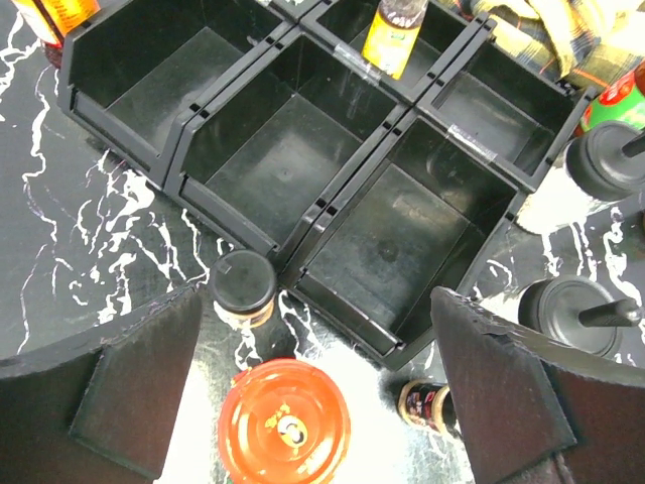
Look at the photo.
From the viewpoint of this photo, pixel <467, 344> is 11.6 cm away.
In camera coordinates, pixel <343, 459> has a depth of 19.6 cm.
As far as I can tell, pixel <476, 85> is 43.8 cm from the camera.
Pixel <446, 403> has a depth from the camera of 25.1 cm.
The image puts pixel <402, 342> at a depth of 30.1 cm.
